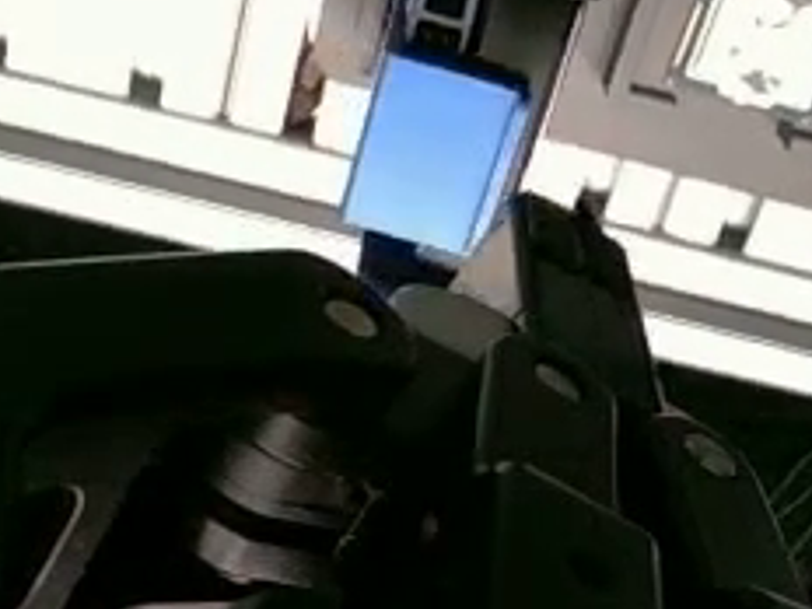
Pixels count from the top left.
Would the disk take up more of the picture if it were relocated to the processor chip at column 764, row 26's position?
no
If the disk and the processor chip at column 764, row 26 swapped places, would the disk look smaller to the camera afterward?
yes
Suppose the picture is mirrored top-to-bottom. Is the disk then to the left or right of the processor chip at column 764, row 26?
left
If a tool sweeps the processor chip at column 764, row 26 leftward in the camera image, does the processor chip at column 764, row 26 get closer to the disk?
yes
